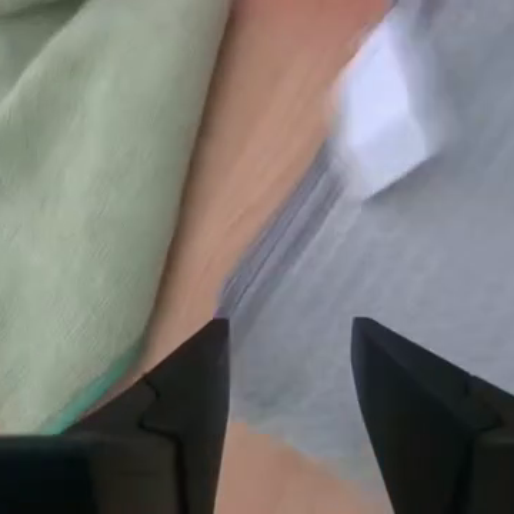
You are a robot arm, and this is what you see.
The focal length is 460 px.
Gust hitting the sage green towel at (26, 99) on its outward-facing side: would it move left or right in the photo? right
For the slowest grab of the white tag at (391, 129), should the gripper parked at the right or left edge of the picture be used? left
